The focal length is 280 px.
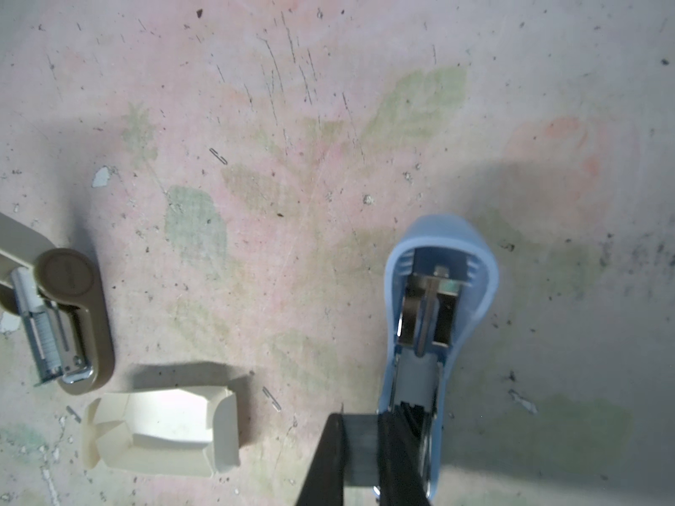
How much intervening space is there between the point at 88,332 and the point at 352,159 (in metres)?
0.15

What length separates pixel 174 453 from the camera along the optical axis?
0.458 ft

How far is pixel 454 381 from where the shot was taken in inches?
4.39

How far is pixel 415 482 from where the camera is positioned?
0.206 ft

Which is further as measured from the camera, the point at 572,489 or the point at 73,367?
the point at 73,367

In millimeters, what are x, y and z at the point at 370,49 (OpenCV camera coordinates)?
(16, -87, 133)

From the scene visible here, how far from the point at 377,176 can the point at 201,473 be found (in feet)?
0.48

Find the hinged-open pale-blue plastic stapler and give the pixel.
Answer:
[438, 281]

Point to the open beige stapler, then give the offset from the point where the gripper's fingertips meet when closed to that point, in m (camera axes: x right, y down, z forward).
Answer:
(72, 315), offset (-0.134, -0.025, 0.055)

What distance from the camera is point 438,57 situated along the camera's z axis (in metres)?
0.12

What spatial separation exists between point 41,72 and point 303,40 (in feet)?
0.52

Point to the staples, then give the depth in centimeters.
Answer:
(359, 456), 7.9 centimeters

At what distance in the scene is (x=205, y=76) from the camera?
15.4 centimetres

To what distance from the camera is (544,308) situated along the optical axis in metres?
0.11

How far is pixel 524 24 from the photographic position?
11.7 cm

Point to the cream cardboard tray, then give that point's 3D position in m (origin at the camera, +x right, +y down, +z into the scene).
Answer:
(165, 429), at (-0.083, 0.081, 0.143)

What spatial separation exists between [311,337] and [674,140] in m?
0.16

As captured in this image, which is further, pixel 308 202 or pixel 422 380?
pixel 308 202

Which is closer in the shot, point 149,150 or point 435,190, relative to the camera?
point 435,190

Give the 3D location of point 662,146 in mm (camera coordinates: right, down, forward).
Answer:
(123, -38, 100)

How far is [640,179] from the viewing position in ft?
0.33
